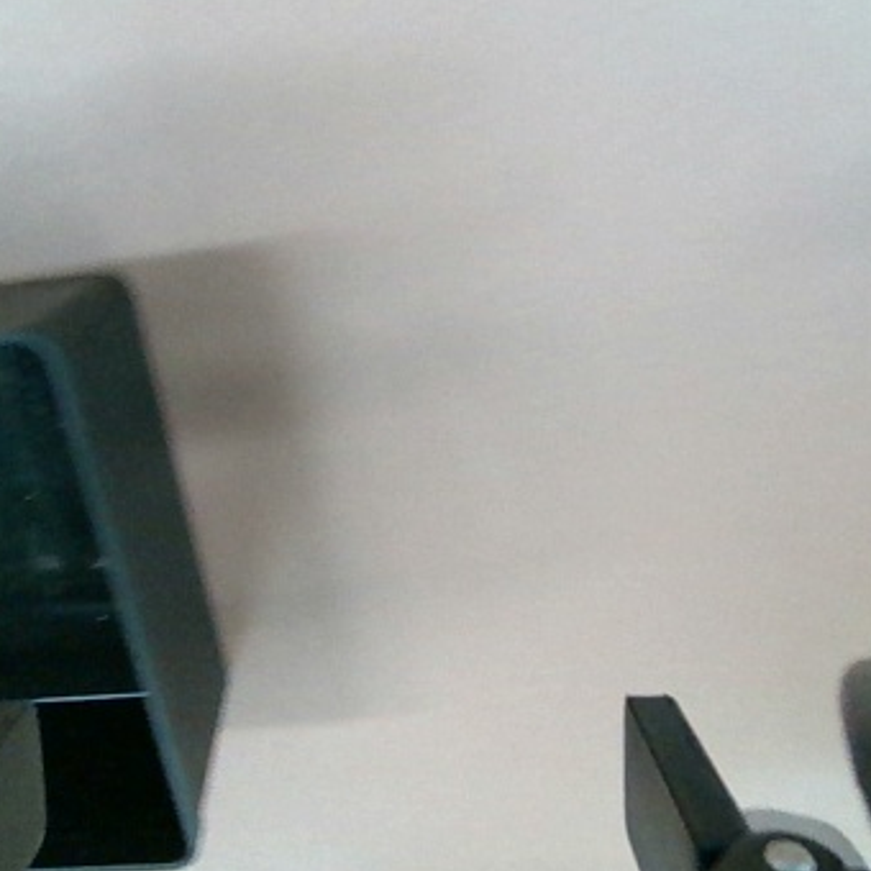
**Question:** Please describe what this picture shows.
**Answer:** The picture shows a pale, plain surface with a dark, box-like container partly visible at the left edge and dark gripper parts at the lower right.

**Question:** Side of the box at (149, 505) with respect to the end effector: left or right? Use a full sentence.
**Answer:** Compared with the jaws, the box at (149, 505) is off to the left.

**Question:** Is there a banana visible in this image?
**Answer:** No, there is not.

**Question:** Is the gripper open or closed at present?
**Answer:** The gripper appears to be open.

